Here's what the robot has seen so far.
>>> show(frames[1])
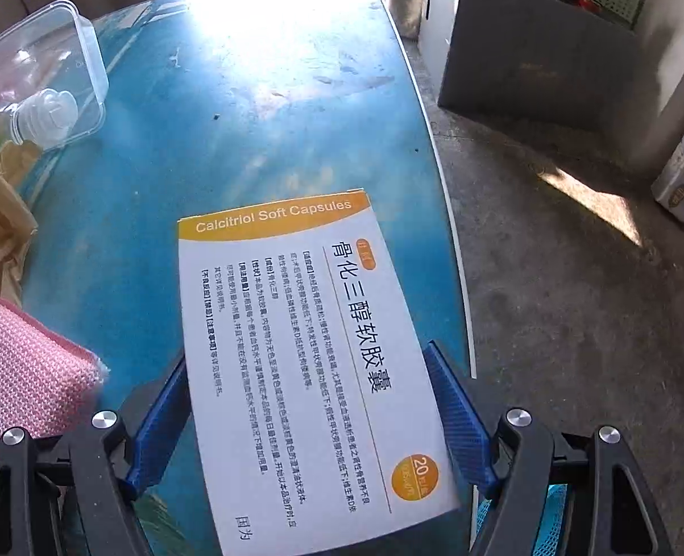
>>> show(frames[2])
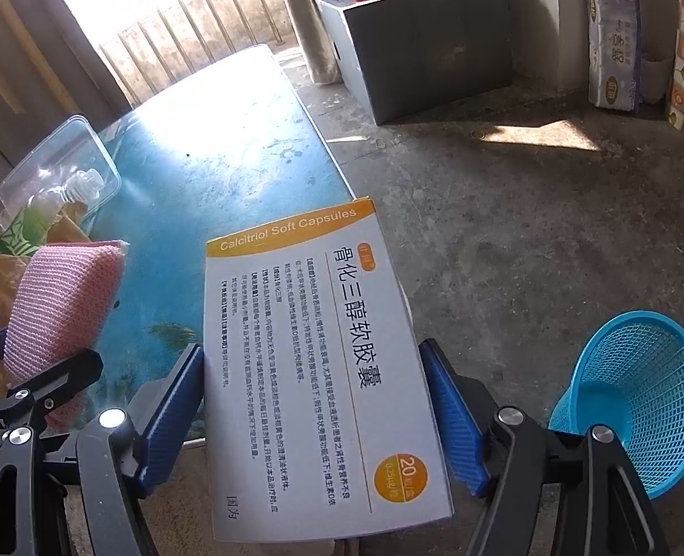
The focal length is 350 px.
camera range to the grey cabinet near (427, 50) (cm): 86.5
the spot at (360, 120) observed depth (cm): 109.7
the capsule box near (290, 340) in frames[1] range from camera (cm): 10.7
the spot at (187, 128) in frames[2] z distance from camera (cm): 35.9
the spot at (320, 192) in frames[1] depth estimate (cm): 16.7
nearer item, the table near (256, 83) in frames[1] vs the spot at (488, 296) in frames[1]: table near (256, 83) in frames[1]
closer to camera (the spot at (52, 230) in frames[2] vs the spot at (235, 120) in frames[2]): spot at (52, 230) in frames[2]
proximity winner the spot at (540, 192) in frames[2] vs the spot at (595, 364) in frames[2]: spot at (595, 364) in frames[2]
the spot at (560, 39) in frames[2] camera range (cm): 77.6
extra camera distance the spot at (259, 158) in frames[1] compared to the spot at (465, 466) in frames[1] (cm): 9.7
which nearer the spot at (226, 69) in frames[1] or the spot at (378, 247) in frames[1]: spot at (378, 247) in frames[1]
